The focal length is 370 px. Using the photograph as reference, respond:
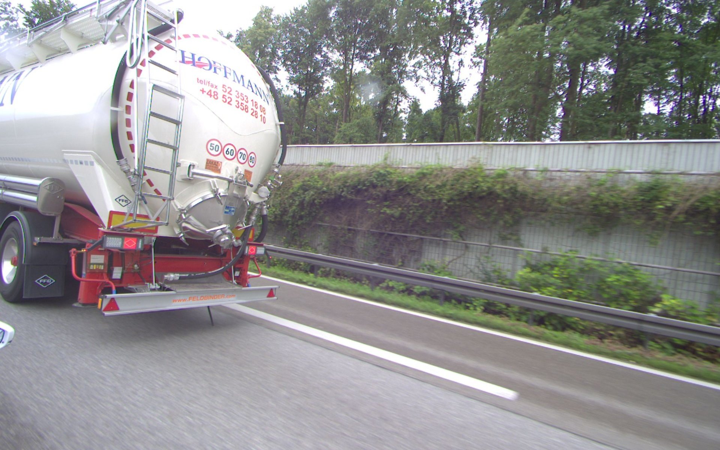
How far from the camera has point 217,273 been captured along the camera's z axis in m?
4.50

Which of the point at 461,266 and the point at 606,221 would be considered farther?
the point at 461,266

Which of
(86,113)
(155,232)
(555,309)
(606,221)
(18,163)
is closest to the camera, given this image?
(155,232)

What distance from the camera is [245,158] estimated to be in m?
3.90

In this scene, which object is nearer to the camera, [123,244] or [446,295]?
[123,244]

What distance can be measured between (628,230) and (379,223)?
6.46 m

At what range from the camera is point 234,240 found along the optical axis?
13.9ft

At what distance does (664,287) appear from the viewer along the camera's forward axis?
807 cm

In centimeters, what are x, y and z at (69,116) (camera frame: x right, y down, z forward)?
(-330, -129, 418)

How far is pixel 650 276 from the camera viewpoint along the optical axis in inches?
316

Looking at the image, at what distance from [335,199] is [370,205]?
133 cm

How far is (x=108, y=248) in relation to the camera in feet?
14.7

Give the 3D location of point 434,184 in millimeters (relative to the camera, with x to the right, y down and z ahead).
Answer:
(2036, -1370, 10342)

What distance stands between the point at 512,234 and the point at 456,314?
3.14 meters

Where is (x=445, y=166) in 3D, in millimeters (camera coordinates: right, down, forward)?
(2439, -1921, 10716)

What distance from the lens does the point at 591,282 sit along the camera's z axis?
9.11m

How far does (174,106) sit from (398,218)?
8.52 meters

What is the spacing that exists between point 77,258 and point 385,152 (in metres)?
9.22

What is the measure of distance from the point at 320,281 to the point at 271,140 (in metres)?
6.52

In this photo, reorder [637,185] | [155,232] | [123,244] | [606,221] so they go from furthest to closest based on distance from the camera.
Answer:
[606,221] → [637,185] → [123,244] → [155,232]

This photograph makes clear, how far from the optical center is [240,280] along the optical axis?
4.87 metres

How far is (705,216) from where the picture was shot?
25.1 feet
